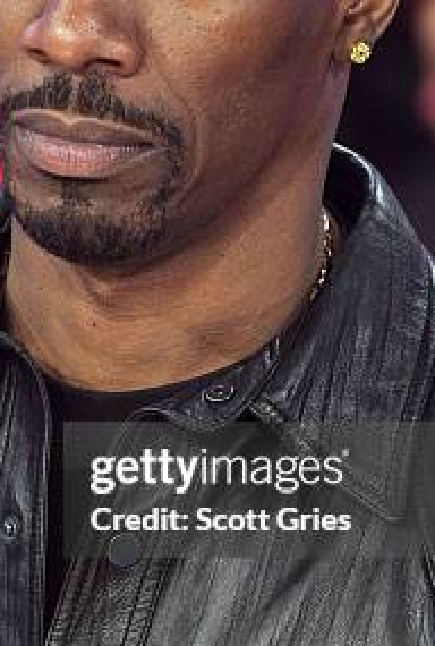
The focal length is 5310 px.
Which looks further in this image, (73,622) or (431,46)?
(431,46)

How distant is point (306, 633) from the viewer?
12.1 feet

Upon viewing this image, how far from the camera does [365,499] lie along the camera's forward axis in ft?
12.3

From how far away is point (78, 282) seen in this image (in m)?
3.86

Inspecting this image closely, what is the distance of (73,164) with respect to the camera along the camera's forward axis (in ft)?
12.0

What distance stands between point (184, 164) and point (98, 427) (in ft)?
0.80

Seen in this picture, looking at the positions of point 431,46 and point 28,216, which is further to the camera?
point 431,46

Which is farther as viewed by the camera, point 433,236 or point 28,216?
point 433,236

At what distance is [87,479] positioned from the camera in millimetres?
3823

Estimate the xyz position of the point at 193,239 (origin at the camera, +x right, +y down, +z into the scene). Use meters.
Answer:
(-0.02, -0.06, 3.83)

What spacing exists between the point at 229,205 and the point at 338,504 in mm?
234

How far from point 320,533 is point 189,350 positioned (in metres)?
0.19

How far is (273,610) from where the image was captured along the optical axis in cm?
372

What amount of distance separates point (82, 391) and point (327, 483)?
23 cm

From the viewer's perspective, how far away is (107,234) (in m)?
3.71

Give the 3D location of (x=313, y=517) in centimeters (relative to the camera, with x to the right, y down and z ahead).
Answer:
(7, 14, 377)

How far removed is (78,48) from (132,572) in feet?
1.28

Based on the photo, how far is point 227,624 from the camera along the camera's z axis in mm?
3718

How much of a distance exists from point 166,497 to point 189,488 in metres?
0.02

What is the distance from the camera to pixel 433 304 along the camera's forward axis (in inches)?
153

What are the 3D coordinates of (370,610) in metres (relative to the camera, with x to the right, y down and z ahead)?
(0.11, 0.20, 3.70)
